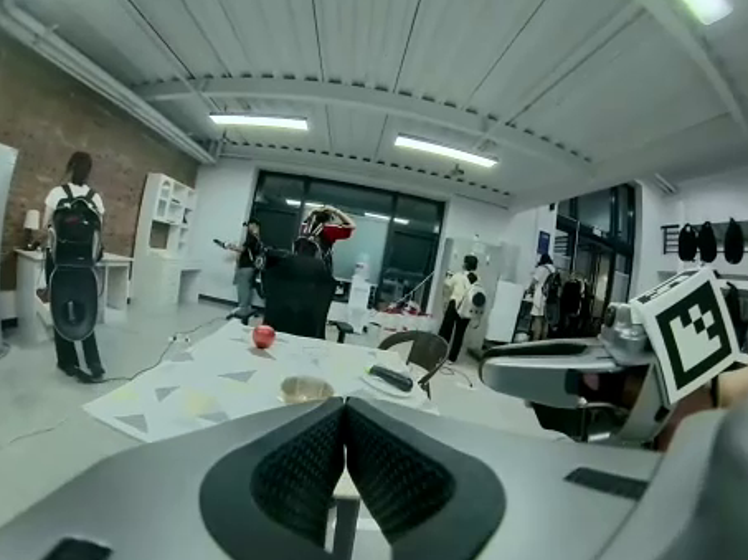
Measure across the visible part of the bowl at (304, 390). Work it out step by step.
Real size ≈ 12.1 cm
Opposite edges: (279, 389), (334, 389)
Size in pixels = 334 − 279 = 55 px
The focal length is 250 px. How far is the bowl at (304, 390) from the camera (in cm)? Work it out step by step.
Depth = focal length × real size / size in pixels = 250 × 12.1 / 55 = 55.0 cm
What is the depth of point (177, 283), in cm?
333.2
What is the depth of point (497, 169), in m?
3.135
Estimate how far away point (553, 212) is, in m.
3.874
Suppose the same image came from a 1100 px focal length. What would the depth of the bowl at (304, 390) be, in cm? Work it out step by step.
Depth = focal length × real size / size in pixels = 1100 × 12.1 / 55 = 242.0 cm
